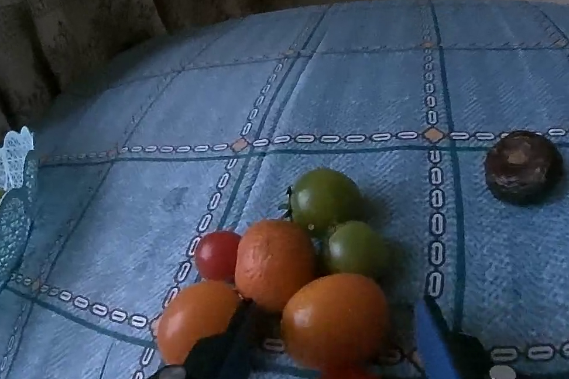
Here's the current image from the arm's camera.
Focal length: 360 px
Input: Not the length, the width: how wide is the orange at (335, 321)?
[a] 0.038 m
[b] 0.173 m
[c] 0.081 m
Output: a
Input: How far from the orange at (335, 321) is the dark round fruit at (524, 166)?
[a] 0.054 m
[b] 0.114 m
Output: b
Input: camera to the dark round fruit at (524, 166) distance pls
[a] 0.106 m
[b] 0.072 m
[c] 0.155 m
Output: c
